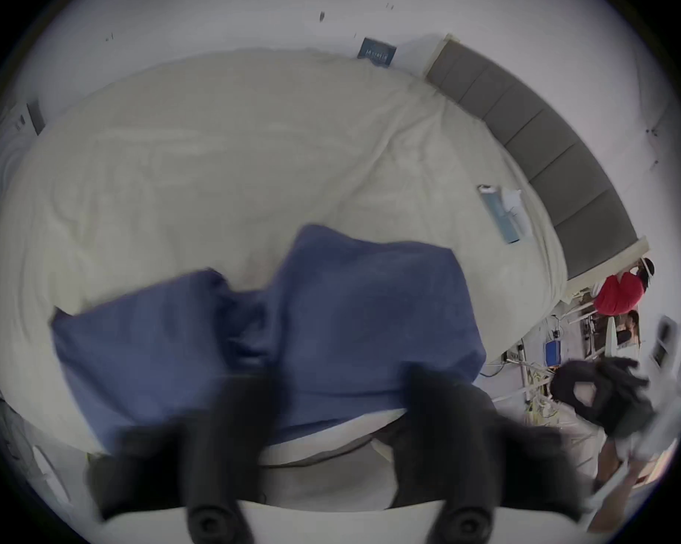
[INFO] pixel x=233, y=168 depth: 244 mm.
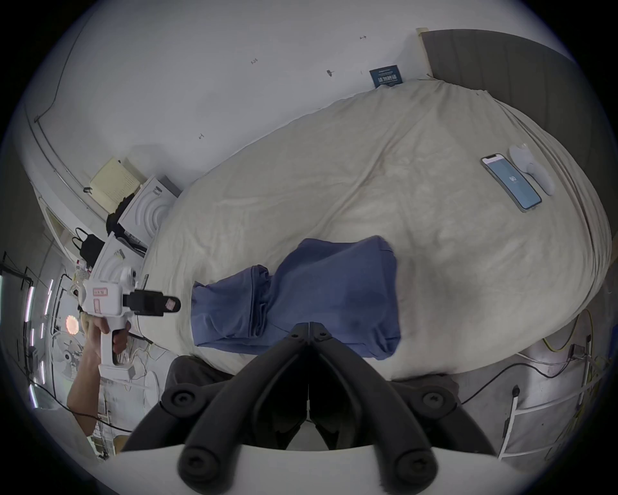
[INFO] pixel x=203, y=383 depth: 293 mm.
